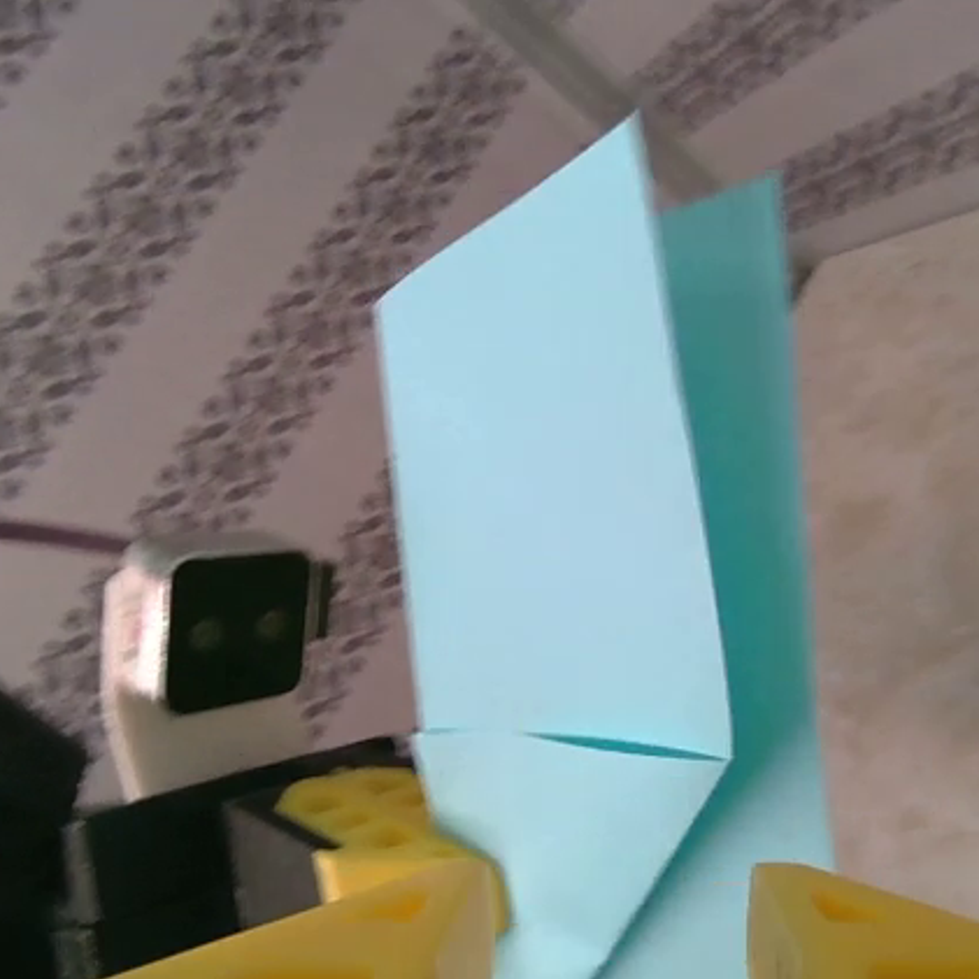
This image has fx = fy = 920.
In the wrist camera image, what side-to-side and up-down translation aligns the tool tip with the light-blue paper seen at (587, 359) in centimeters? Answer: left: 0.5 / up: 3.9
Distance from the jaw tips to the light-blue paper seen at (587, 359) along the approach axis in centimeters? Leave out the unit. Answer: 7.3
